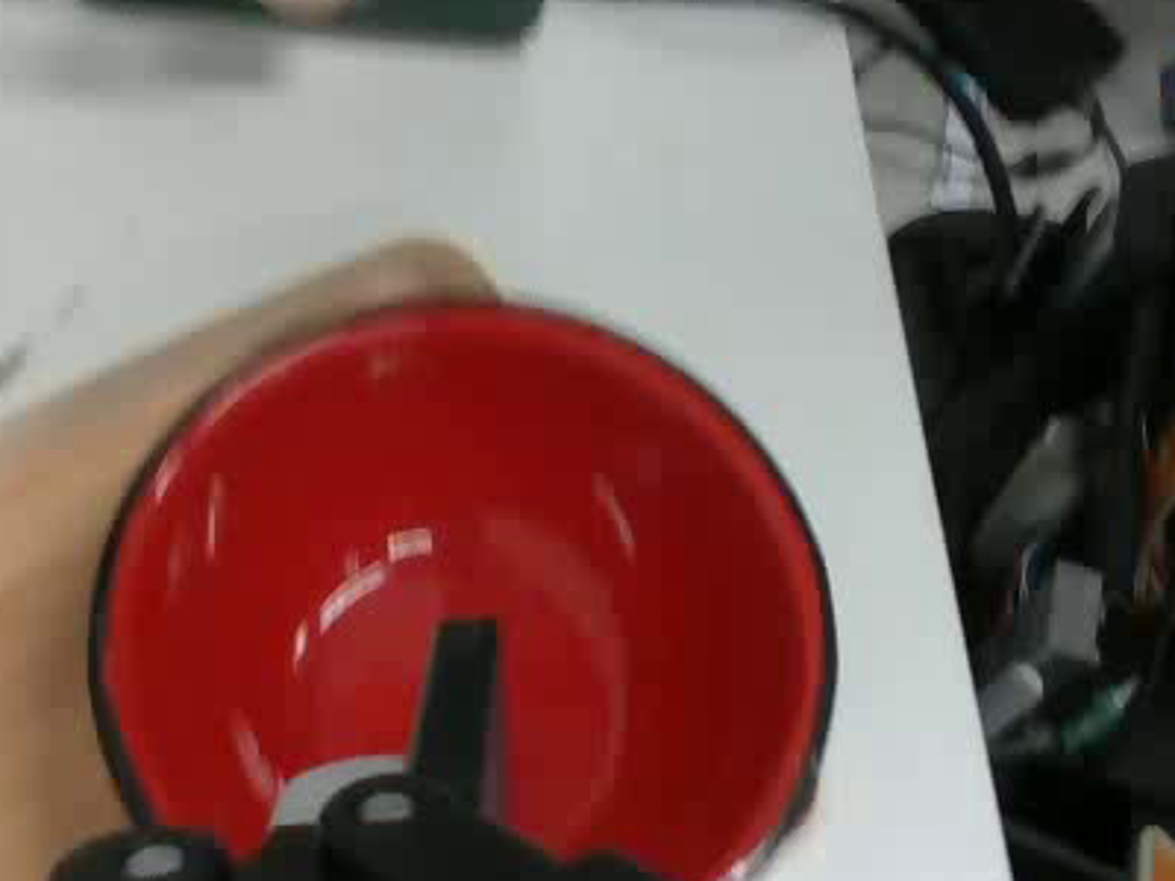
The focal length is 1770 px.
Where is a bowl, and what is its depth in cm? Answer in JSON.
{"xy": [506, 571], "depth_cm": 43.4}
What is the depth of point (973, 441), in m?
0.899
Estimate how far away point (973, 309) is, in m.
0.949
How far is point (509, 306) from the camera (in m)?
0.417
